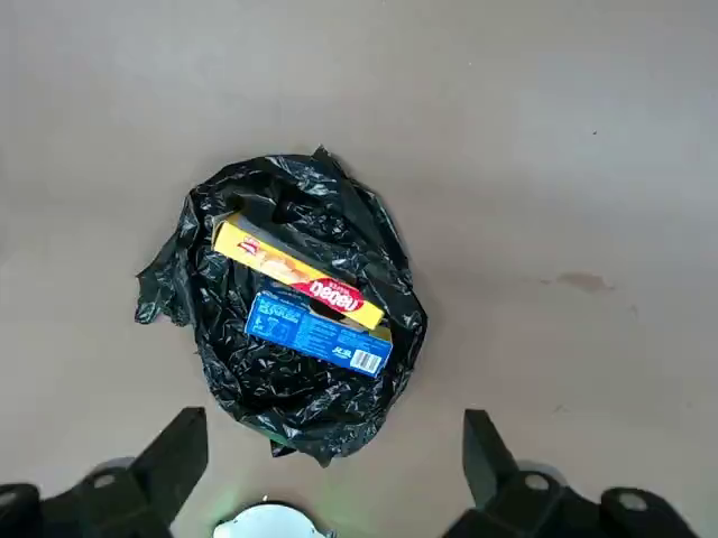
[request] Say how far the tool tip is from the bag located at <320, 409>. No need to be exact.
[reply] About 44 cm
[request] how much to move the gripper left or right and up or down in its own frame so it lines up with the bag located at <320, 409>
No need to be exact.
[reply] 5 cm left, 18 cm down
